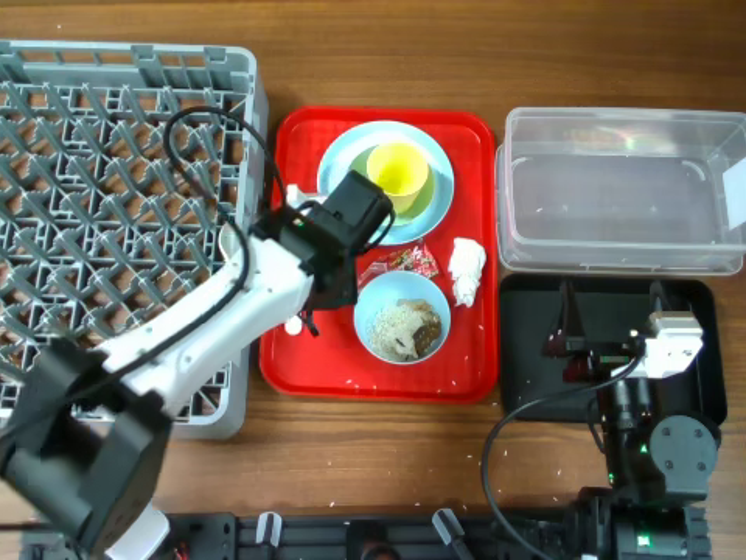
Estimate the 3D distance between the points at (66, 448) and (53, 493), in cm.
2.8
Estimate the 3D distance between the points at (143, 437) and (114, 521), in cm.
6.9
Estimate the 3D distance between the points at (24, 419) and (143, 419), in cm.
8.4
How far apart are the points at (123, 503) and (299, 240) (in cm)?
24.1
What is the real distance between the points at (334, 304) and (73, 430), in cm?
34.5
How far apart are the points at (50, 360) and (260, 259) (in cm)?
17.5
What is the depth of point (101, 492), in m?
0.43
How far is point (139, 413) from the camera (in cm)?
42.4
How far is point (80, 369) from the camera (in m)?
0.43
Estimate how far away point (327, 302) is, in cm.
76.0
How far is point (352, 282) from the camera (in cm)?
76.4
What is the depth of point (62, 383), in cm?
42.9
